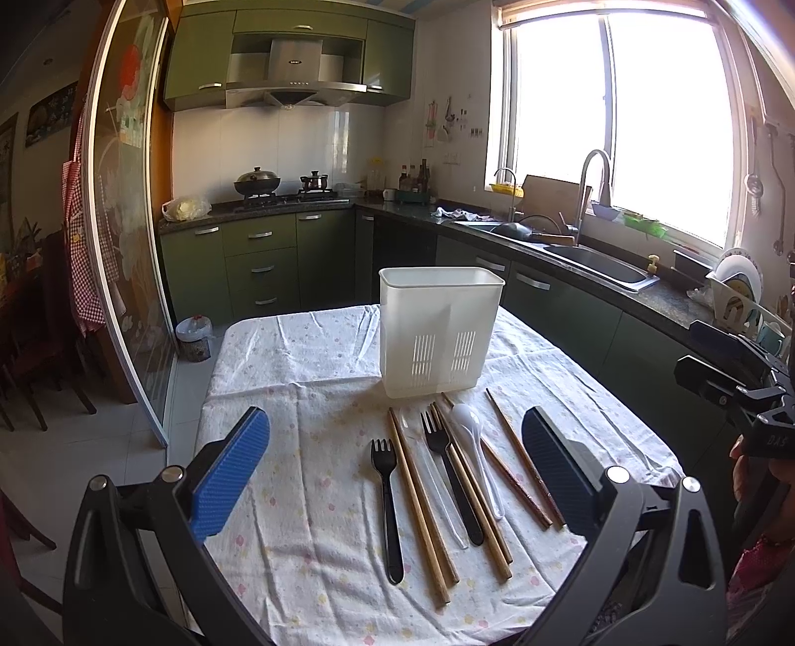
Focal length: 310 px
Not the length, the width: how wide is the white bin? I need it in cm.
13.9
